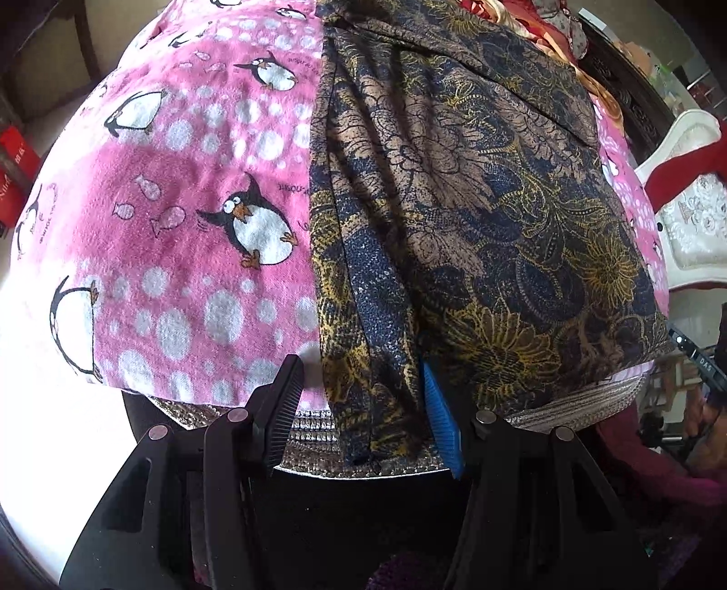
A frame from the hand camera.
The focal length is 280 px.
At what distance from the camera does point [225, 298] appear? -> about 11.6 cm
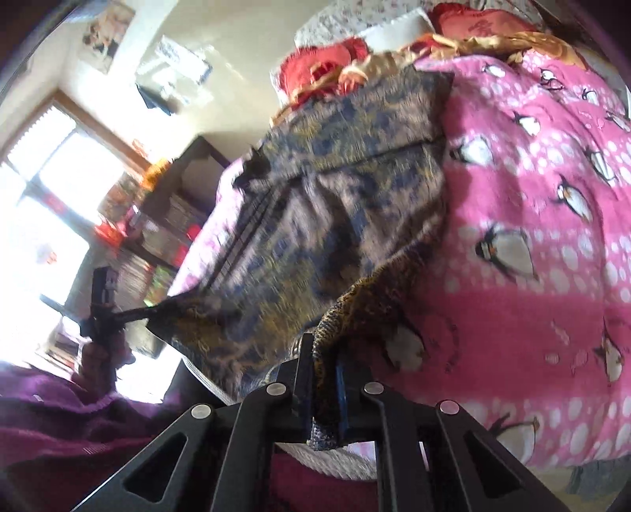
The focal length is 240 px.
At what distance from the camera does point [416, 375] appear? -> about 14.5 cm
